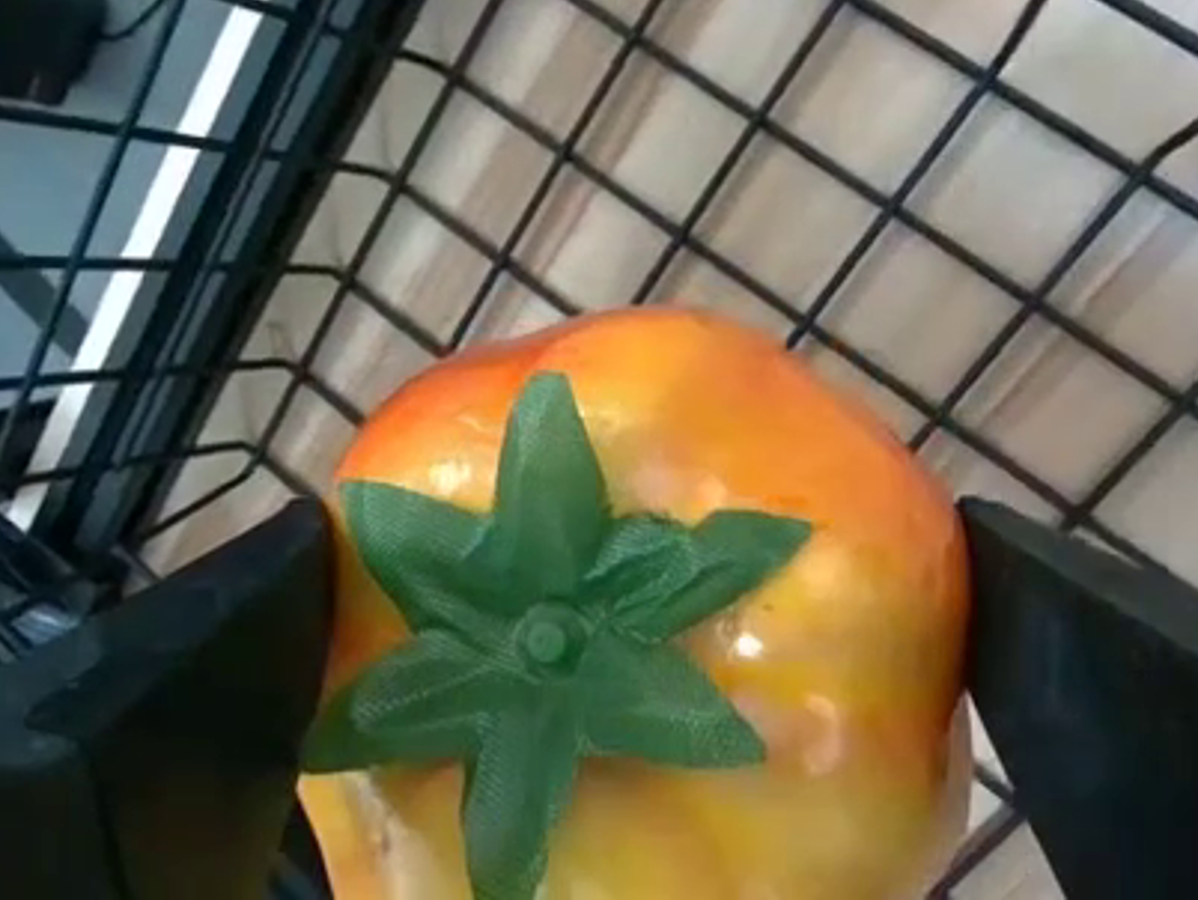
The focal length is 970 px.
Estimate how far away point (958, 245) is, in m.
0.164
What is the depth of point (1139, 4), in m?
0.141
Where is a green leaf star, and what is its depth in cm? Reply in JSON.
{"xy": [642, 573], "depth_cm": 8.7}
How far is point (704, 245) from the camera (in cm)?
18.1
